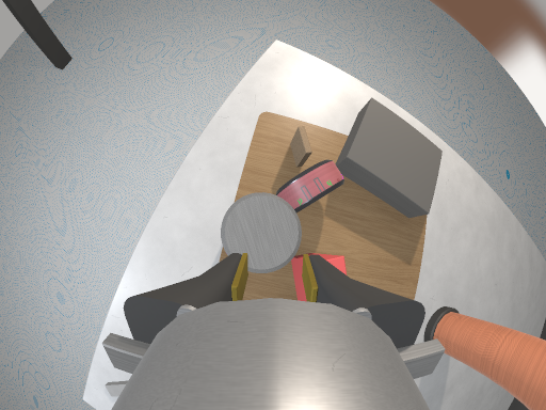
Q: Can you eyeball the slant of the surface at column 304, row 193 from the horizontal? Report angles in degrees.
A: around 33°
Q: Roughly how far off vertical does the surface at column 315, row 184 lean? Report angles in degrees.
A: around 79°
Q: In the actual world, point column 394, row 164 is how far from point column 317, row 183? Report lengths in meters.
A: around 0.14 m
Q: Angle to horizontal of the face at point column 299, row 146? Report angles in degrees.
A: around 89°
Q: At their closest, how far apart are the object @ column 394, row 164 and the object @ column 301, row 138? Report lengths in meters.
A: around 0.05 m
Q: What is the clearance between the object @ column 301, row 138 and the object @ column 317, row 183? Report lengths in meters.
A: around 0.02 m
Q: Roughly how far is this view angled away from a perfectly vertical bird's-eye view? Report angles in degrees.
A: around 12°
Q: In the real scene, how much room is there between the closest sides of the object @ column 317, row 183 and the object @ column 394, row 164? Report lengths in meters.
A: around 0.02 m
